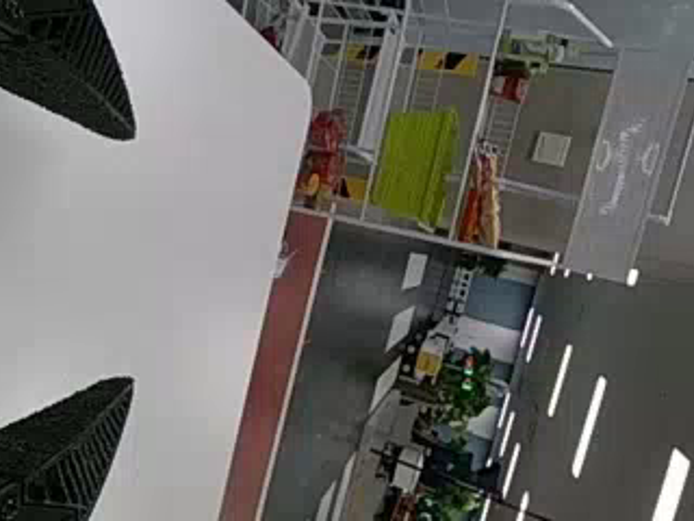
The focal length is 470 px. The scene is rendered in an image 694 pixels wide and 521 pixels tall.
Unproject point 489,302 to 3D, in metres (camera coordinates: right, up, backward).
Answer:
(3.059, -0.916, -10.362)

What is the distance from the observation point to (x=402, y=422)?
846.9 cm

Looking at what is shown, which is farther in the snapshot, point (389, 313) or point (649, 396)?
point (389, 313)

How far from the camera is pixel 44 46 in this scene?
121mm

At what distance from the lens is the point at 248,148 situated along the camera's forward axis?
43.8 centimetres

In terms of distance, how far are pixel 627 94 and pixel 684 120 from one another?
0.500 metres

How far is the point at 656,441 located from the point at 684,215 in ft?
9.921

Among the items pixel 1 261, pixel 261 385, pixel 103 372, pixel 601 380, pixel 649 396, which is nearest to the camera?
pixel 1 261

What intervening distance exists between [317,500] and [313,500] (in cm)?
15.4

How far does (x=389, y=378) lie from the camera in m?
7.586

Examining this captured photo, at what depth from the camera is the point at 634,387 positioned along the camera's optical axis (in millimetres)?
4768

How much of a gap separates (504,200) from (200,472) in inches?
71.62

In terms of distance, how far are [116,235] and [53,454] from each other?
21.0 centimetres

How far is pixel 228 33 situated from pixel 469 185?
113.8 centimetres

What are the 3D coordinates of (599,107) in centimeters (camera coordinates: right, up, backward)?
(100.5, 61.1, -191.5)

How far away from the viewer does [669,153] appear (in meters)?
1.808

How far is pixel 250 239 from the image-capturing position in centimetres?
48.8

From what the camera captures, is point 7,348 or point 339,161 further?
point 339,161

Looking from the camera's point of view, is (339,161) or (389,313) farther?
(389,313)

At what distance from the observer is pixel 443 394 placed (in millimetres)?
8719

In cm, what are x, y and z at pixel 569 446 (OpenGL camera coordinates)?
(287.1, -240.6, -622.1)

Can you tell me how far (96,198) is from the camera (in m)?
0.285

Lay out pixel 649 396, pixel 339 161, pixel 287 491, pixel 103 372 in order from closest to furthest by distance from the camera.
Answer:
pixel 103 372
pixel 339 161
pixel 287 491
pixel 649 396
